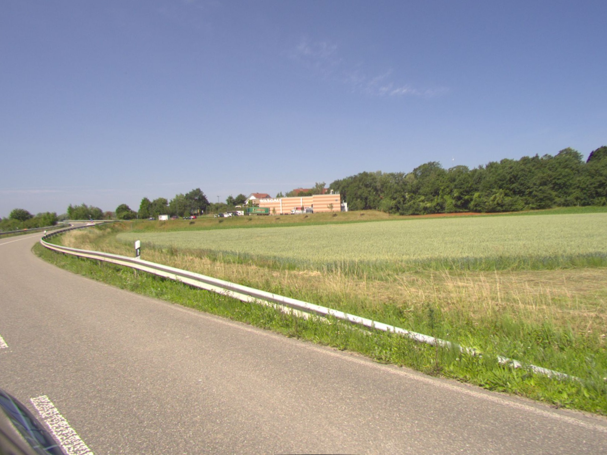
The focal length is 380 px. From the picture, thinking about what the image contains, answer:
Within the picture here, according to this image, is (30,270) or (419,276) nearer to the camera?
(419,276)

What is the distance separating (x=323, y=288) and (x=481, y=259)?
7.81 m

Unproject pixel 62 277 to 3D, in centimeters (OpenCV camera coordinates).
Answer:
(-856, 173, 1388)

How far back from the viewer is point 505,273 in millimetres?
15328

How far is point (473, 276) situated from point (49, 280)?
15.4 m

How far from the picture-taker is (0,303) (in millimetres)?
8618

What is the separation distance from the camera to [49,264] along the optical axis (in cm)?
1970

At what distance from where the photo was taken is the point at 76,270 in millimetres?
15390

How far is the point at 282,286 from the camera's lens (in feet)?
46.6

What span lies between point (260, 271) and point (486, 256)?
1051 centimetres

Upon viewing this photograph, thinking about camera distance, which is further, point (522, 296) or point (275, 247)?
point (275, 247)

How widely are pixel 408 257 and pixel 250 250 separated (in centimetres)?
1107

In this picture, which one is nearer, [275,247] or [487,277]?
[487,277]

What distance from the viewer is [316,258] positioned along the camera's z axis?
18.1m

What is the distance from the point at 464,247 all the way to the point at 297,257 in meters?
8.64

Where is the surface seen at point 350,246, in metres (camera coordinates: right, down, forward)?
(3.04, 1.19, 23.98)

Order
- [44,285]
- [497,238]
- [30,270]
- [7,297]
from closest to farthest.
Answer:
[7,297]
[44,285]
[30,270]
[497,238]

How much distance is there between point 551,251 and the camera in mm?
17165

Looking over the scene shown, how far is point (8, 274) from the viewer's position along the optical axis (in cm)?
1489

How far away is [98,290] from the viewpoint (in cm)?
1054

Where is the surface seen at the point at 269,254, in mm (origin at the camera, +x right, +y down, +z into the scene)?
(-1895, 1511, 21552)

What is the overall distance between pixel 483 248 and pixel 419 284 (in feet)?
24.1

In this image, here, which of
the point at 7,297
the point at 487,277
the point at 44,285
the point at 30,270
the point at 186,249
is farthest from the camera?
the point at 186,249
